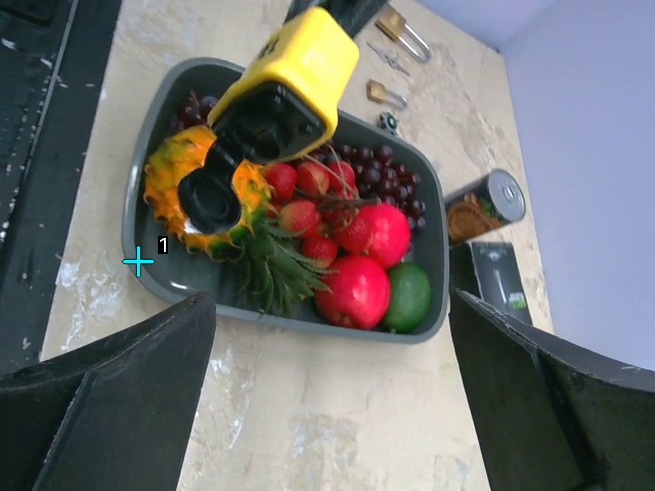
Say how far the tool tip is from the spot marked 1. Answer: Distance from the claw tips to the spot marked 1 is estimated at 218 mm.
